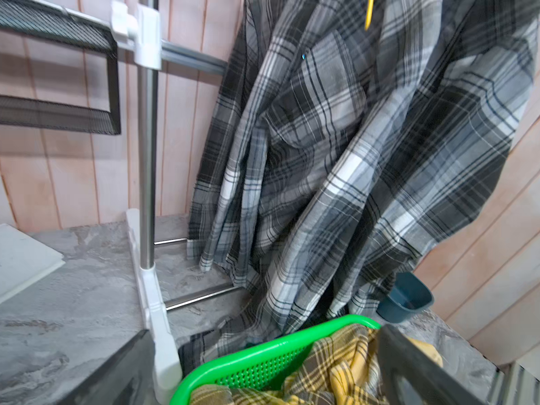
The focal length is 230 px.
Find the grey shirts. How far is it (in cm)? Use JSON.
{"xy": [351, 158], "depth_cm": 25.6}
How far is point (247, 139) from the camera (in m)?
0.342
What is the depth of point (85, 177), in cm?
48.5
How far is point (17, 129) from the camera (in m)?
0.393
